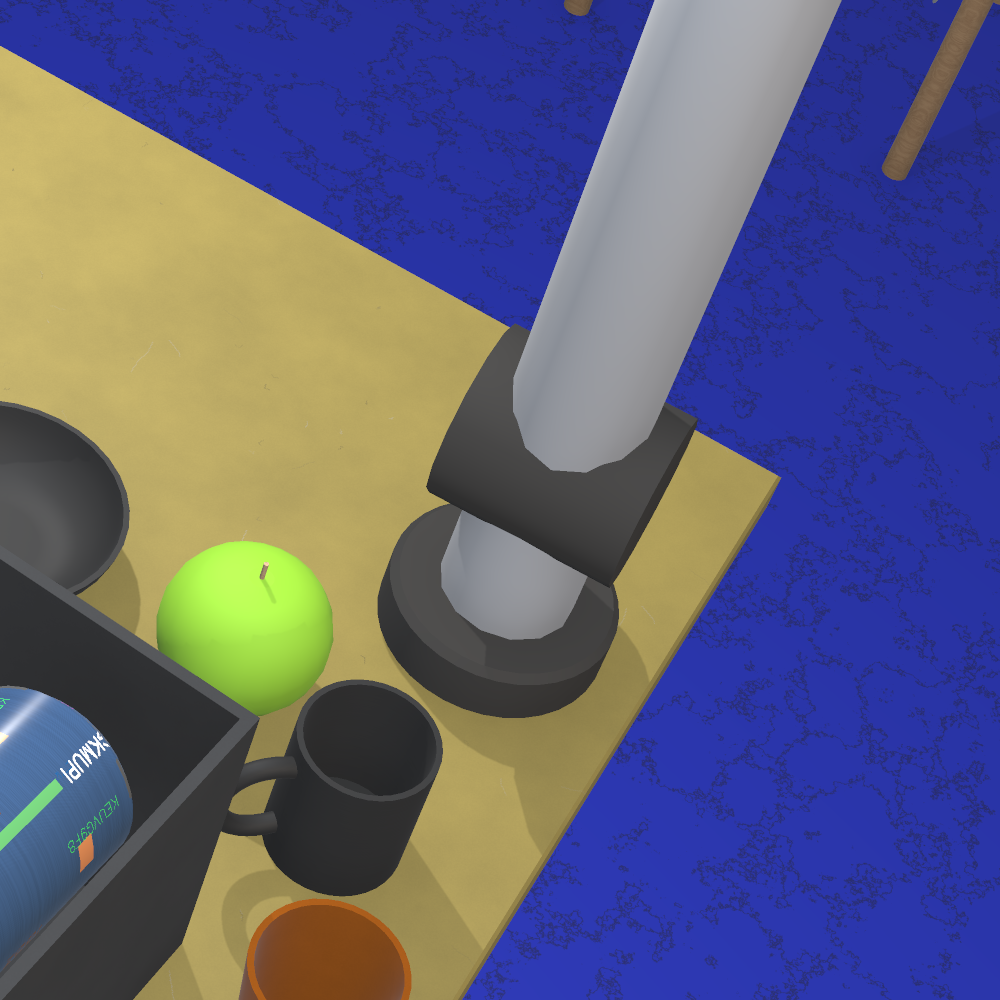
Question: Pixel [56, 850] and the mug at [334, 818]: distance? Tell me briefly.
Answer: Pixel [56, 850] and the mug at [334, 818] are 0.19 metres apart.

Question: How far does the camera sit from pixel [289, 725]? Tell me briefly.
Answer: Pixel [289, 725] sits 1.43 metres from the camera.

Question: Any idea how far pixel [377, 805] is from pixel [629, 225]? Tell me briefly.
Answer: Pixel [377, 805] and pixel [629, 225] sit about 0.28 metres from each other.

